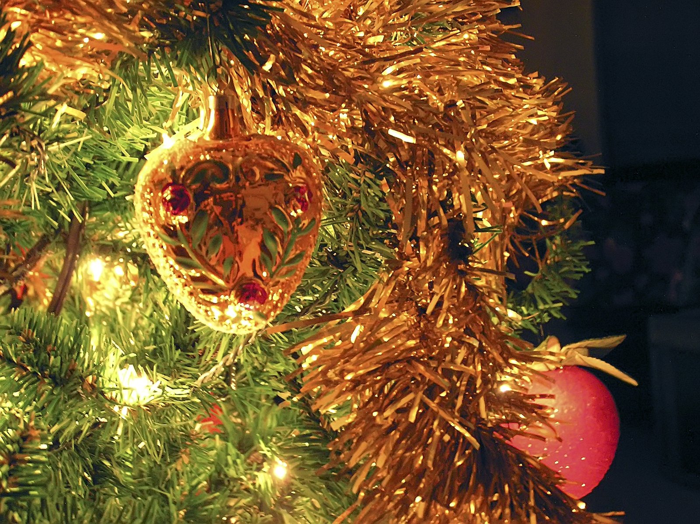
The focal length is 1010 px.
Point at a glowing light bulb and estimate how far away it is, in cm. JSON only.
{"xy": [136, 387], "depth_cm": 37.4}
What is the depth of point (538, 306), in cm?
46.2
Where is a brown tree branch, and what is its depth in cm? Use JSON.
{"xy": [68, 260], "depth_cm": 37.9}
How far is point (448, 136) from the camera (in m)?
0.319
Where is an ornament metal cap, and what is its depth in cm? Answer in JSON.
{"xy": [222, 117], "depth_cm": 32.3}
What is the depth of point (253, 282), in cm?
31.8
